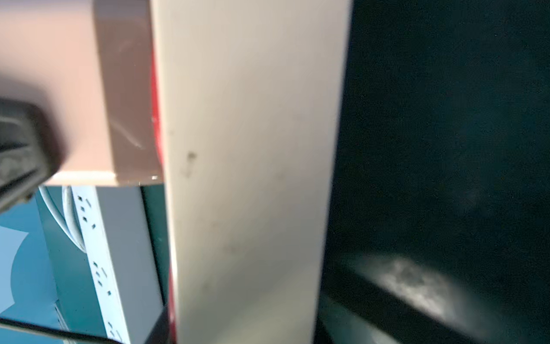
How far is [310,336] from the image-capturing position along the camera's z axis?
64 mm

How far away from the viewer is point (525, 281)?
72mm

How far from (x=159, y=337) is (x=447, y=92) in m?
0.09

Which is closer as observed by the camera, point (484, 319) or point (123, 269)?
point (484, 319)

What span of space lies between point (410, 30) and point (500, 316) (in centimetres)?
6.3

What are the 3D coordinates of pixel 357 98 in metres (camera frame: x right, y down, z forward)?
(0.021, -0.018, 0.079)

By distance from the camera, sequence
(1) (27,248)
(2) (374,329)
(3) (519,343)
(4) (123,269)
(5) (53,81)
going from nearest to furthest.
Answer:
(5) (53,81)
(3) (519,343)
(2) (374,329)
(4) (123,269)
(1) (27,248)

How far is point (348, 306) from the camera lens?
3.94 inches

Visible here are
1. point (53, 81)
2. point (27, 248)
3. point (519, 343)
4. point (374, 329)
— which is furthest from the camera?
point (27, 248)

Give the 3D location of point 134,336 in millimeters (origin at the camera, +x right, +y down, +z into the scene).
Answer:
(-83, 89, 166)

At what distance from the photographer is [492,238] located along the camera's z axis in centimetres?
7.3

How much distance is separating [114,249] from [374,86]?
5.86 inches

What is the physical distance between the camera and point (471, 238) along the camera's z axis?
0.07 meters

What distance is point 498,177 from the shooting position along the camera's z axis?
69mm

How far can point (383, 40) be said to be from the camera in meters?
0.07

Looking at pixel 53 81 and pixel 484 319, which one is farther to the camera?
pixel 484 319

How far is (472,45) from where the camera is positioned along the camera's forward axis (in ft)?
0.21

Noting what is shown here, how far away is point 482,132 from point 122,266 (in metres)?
0.17

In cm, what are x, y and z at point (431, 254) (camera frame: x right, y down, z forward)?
(3.8, 1.9, 8.1)

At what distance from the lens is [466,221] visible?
0.07m

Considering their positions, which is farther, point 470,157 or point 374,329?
point 374,329
